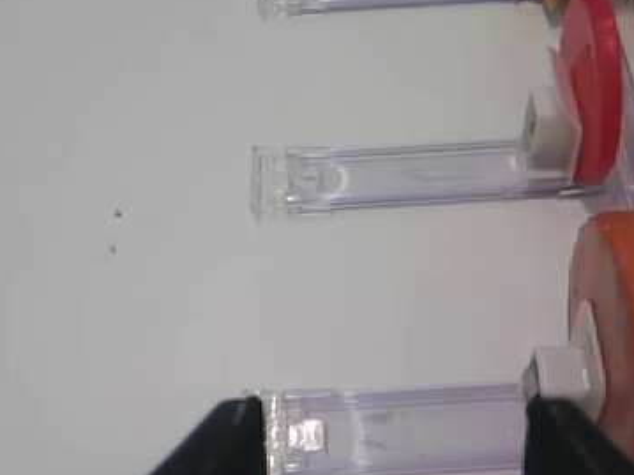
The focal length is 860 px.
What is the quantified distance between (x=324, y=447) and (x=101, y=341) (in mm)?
106

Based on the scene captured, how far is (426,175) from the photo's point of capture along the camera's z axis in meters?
0.40

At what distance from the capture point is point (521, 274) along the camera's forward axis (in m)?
0.36

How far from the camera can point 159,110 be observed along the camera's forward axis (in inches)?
17.45

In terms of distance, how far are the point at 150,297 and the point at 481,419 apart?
5.88 inches

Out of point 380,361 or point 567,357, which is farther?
point 380,361

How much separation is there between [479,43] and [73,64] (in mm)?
214

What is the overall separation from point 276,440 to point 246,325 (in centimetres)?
5.3

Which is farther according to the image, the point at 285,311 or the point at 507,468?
the point at 285,311

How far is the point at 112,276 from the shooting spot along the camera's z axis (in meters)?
0.39

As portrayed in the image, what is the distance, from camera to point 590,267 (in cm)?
28.8

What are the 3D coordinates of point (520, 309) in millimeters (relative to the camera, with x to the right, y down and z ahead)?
(85, 30, 355)

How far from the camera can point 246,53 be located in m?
0.46

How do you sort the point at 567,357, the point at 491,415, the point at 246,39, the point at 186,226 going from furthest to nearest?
1. the point at 246,39
2. the point at 186,226
3. the point at 491,415
4. the point at 567,357

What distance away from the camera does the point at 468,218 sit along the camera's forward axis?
38.5 cm

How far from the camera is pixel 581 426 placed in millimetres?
104

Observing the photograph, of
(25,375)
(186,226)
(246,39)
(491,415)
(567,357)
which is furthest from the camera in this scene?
(246,39)

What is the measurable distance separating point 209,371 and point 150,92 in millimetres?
166

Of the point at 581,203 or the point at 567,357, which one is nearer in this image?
the point at 567,357

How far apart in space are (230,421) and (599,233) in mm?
197

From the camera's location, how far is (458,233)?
0.38 meters

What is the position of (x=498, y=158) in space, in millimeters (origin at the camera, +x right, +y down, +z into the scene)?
(86, -38, 402)

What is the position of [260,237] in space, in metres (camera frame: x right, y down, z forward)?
(-0.025, 0.000, 0.391)
